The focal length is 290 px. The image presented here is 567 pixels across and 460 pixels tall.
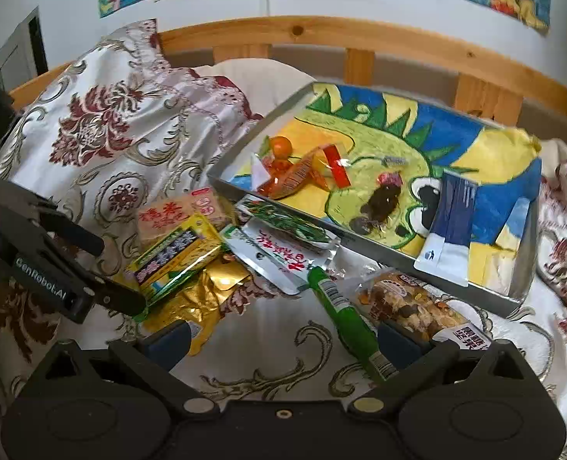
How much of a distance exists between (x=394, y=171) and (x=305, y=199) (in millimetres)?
112

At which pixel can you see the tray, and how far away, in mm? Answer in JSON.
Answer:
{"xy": [378, 254], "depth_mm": 239}

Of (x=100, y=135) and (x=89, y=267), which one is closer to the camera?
(x=89, y=267)

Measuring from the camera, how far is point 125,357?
0.069 meters

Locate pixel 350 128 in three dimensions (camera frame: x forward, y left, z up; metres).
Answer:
(0.388, -0.095, 0.146)

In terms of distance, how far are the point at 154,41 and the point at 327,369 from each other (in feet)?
2.189

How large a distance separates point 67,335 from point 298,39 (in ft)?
1.742

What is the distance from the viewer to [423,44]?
1.138 feet

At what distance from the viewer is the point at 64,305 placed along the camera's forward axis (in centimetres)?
11.1

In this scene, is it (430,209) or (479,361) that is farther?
(430,209)

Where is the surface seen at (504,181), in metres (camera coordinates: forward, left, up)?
(0.275, -0.268, 0.065)

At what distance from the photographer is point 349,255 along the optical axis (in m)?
0.262

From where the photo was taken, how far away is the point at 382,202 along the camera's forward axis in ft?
0.937

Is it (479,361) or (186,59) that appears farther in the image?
(186,59)

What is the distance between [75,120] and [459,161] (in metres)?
0.581

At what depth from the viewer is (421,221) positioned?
27.1 cm

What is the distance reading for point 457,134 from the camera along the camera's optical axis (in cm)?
33.0

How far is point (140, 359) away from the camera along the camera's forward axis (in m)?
0.070
